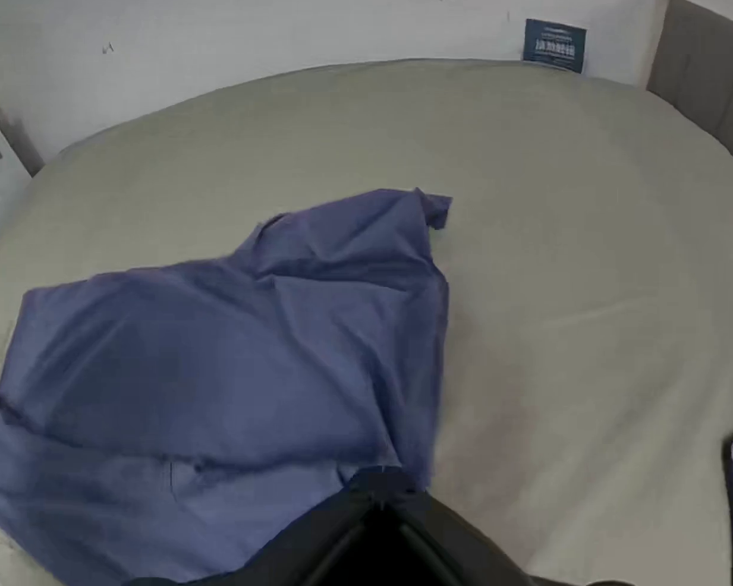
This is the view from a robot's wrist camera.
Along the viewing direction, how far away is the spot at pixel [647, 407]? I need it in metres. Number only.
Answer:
0.198
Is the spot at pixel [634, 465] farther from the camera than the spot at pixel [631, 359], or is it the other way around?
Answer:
spot at pixel [631, 359]
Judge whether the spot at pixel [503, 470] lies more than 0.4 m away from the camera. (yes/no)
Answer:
no
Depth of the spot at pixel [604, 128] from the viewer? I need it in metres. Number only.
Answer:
0.436
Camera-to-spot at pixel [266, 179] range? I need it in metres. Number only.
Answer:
0.430
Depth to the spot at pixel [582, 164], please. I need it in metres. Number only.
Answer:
0.376
